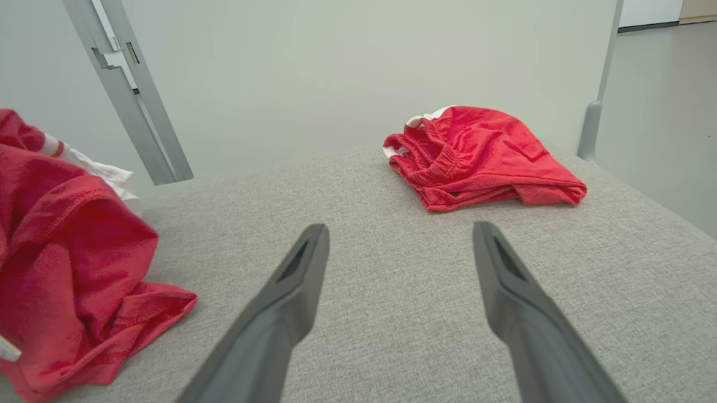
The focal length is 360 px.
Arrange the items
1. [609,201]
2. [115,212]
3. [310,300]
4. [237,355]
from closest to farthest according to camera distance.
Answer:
[237,355], [310,300], [115,212], [609,201]

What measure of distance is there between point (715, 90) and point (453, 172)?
9.015 ft

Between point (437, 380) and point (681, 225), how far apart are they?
0.806 ft

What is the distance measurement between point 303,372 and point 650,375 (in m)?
0.187

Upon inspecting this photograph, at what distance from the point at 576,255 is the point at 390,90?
568 millimetres

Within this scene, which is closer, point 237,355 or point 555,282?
point 237,355

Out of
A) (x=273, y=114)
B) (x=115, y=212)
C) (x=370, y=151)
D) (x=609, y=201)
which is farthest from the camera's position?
(x=273, y=114)

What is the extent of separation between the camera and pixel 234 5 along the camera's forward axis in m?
0.621

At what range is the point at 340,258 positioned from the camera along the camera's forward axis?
27.7 cm

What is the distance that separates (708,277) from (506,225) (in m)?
0.138

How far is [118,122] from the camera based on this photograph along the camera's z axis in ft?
2.226

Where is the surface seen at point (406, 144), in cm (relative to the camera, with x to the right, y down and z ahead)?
(4.8, -5.7, 36.2)

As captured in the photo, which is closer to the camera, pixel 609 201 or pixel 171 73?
pixel 609 201

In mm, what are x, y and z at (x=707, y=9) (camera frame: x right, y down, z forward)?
(3394, -1885, 3126)

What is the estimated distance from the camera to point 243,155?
75.2cm

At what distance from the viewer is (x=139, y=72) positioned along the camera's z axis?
2.124 ft

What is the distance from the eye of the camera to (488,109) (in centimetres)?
39.9

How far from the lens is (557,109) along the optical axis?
0.852 m

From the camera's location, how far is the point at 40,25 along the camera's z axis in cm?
58.4

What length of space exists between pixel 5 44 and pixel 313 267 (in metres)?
0.787

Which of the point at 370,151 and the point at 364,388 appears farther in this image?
the point at 370,151

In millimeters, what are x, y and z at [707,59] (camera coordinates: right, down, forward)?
(2643, -1083, 2452)

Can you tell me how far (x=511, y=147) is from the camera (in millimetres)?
332
